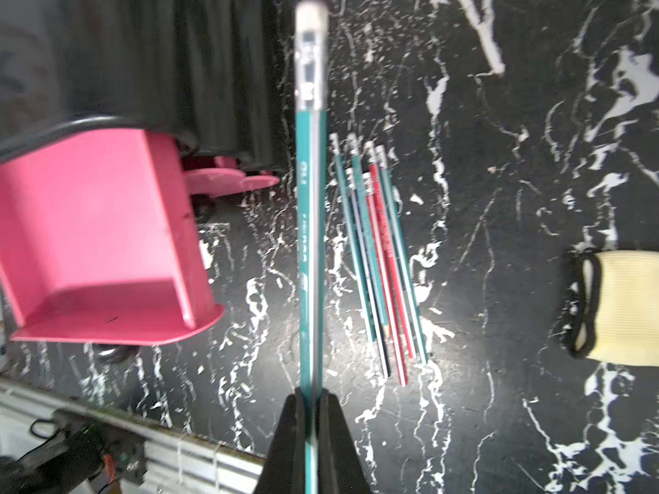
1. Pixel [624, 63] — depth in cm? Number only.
20.5
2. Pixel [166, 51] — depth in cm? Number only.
14.3
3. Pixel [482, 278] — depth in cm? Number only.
24.2
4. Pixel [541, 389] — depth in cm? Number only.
23.6
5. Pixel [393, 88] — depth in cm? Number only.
24.9
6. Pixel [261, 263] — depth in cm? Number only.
30.3
